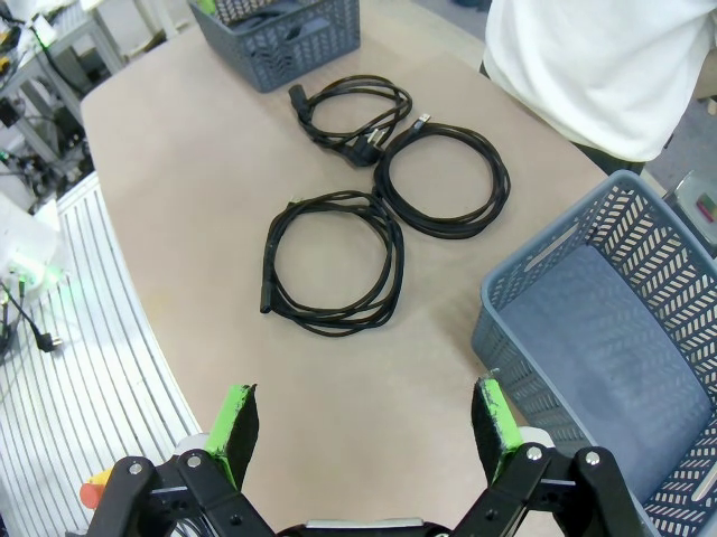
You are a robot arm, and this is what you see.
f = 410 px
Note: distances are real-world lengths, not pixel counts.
Between pixel [546, 293] and pixel [281, 431], the distance is 12.5 inches.
Measured from the camera, pixel [571, 236] is 14.7 inches away.
From where the picture was taken, pixel [403, 361] is about 15.9 inches away.
